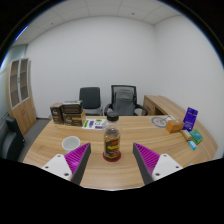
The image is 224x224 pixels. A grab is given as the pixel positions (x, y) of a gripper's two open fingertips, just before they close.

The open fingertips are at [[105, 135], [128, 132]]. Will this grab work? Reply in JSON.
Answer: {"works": false, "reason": "misses"}

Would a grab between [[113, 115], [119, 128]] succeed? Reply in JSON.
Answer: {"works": true}

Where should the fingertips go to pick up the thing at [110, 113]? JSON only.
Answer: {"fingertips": [[99, 123], [124, 121]]}

